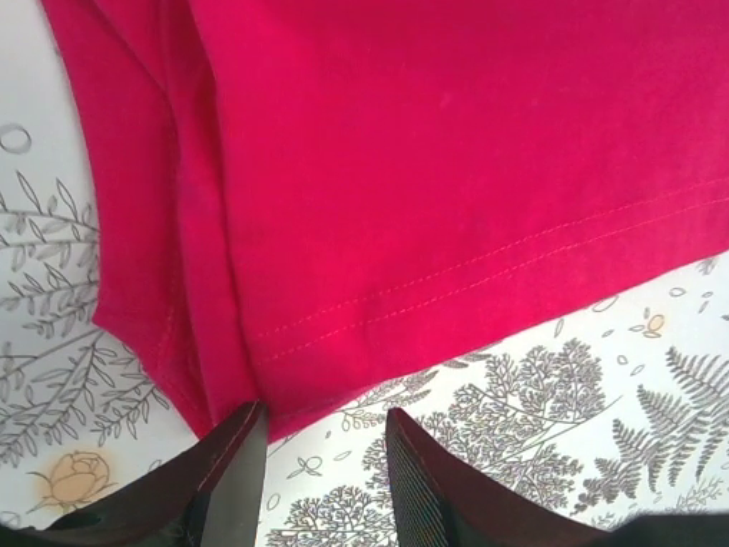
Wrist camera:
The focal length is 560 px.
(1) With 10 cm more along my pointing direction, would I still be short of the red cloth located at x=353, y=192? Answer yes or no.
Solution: No.
